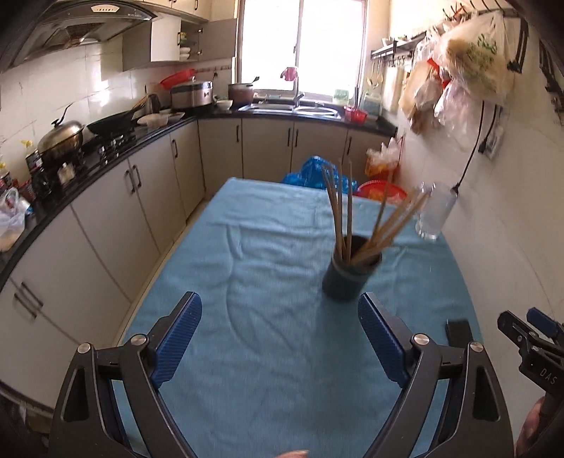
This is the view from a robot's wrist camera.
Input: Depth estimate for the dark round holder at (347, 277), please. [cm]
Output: Estimated at 31.7 centimetres.
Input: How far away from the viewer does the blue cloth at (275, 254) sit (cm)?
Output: Maybe 44.6 centimetres.
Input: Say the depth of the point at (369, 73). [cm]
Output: 133.2 centimetres.
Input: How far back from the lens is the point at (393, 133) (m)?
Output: I'd say 1.228 metres.
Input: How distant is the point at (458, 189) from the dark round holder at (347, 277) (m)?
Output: It comes to 0.676 metres.
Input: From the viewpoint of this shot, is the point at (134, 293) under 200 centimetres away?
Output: yes
